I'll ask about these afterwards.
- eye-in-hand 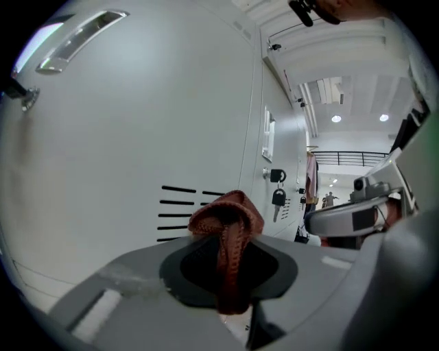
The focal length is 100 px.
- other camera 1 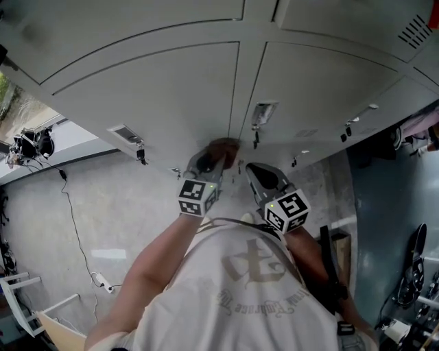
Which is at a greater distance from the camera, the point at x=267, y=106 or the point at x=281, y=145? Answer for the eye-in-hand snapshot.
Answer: The point at x=281, y=145.
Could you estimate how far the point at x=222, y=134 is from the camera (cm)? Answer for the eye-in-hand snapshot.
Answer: About 10.1 cm.
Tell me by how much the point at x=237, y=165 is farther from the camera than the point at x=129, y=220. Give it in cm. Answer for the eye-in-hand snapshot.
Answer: About 6.5 cm.
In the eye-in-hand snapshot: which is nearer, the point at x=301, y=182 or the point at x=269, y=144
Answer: The point at x=269, y=144.
